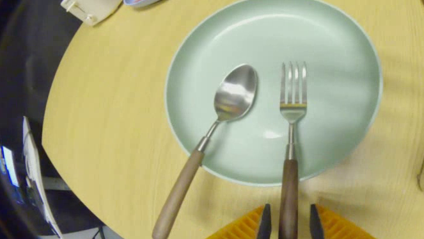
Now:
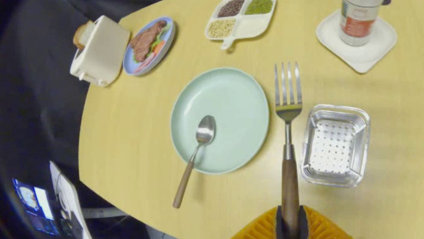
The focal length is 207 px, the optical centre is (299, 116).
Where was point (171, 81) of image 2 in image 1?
[187, 14]
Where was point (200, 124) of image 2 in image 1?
[229, 77]
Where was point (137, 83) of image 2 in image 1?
[135, 18]
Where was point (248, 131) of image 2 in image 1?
[329, 107]
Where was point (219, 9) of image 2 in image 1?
out of view
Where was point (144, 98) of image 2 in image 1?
[137, 38]
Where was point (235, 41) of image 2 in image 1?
out of view
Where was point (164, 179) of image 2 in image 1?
[139, 172]
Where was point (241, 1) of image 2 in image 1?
out of view
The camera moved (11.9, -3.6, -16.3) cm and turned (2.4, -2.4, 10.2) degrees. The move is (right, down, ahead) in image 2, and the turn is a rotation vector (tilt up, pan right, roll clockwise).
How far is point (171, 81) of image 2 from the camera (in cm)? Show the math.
In image 1: (187, 14)
Lens distortion: too large to triangulate
Estimated depth ≈ 40.7 cm
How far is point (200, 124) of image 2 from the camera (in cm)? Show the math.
In image 1: (229, 77)
Lens distortion: too large to triangulate
Estimated depth ≈ 35.2 cm
